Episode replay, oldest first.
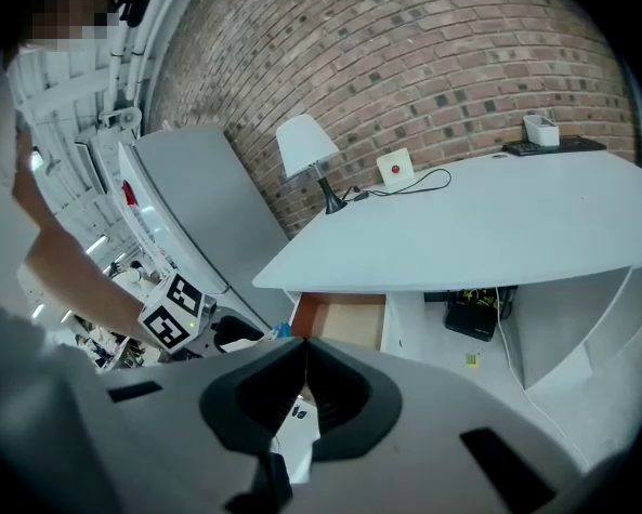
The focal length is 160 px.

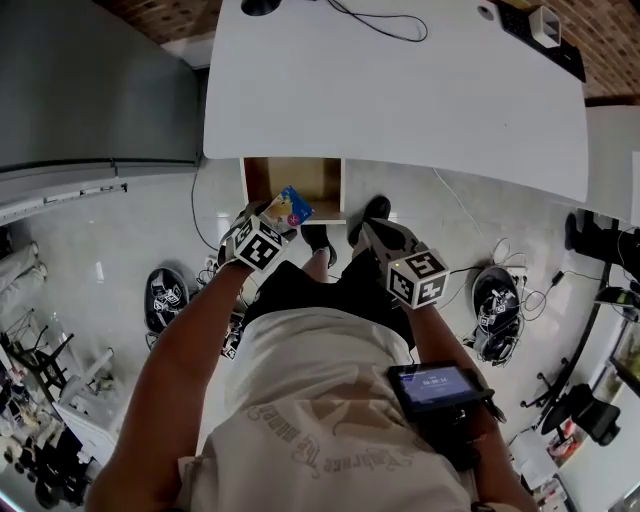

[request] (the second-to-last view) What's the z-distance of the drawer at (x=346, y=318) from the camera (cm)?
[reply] 49
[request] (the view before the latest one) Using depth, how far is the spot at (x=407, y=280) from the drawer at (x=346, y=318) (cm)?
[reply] 34
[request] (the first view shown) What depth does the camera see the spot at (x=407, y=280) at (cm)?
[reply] 20
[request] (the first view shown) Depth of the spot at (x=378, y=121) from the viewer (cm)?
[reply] 52
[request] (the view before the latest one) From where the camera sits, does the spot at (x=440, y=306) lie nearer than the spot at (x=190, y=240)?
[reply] no
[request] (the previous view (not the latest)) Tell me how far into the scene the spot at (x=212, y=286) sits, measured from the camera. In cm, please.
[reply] 66
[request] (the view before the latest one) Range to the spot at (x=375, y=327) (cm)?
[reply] 43
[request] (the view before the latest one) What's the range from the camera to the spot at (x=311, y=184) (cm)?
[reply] 83
